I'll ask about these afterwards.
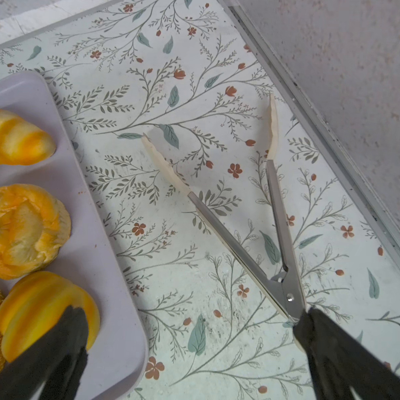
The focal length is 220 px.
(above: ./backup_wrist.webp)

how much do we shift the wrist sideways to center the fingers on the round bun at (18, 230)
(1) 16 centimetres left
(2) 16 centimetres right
(1)
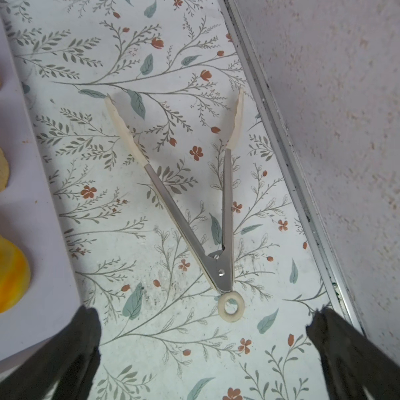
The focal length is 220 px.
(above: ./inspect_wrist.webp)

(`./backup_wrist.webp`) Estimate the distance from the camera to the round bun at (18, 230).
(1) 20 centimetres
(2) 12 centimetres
(1)
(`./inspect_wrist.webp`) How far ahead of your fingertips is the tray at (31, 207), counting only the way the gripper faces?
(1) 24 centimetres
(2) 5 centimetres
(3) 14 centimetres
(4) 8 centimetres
(3)
